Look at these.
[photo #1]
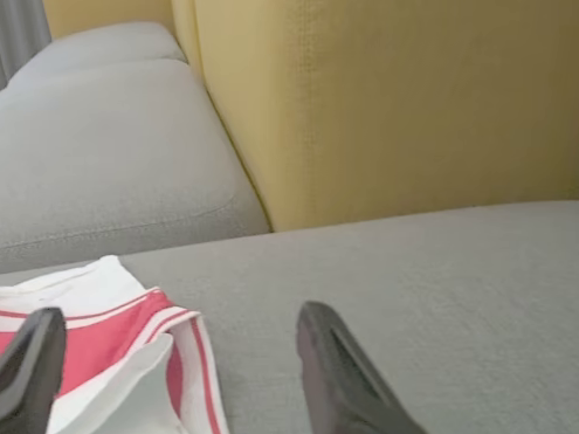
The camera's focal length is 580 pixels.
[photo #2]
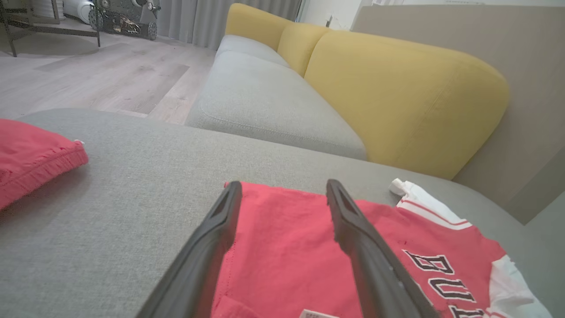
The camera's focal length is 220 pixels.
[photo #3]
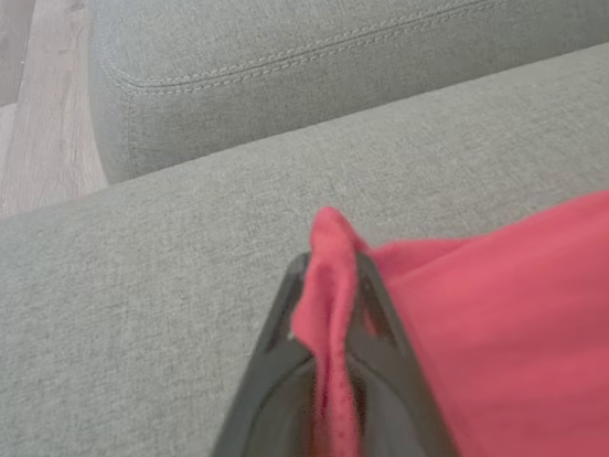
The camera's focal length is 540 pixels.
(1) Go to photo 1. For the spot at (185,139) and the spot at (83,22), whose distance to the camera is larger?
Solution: spot at (83,22)
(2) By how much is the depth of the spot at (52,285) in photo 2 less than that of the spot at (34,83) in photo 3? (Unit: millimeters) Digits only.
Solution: 885
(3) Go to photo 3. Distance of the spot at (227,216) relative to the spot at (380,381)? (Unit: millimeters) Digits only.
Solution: 149
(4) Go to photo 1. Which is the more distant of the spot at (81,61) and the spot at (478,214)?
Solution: spot at (81,61)
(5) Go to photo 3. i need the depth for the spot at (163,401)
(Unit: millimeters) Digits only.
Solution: 160
